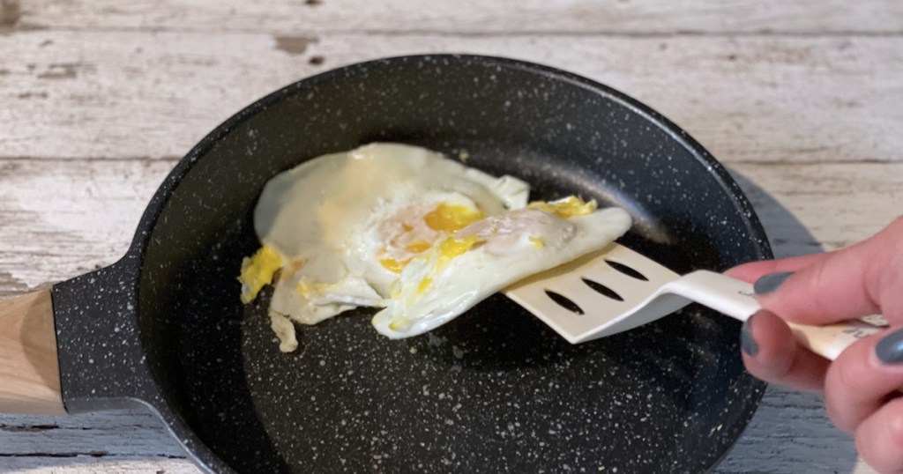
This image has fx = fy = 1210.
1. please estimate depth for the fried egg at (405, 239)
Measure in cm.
Roughly 47.5cm.
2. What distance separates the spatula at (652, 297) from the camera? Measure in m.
I'd say 0.403m.
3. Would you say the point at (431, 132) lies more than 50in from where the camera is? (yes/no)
no
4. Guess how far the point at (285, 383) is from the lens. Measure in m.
Roughly 0.449m.
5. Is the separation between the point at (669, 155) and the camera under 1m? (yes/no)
yes
